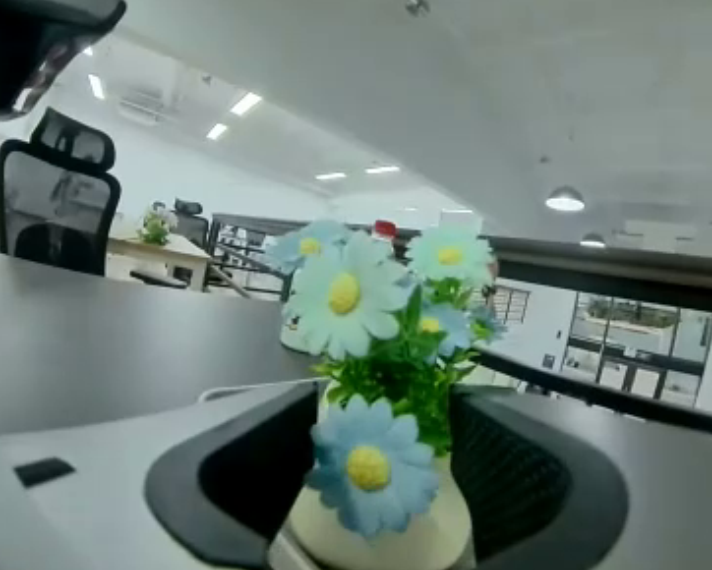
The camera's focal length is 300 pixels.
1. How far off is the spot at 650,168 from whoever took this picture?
~3.30 m
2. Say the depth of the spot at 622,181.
~3.98 m
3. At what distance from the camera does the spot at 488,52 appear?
~2.60 m
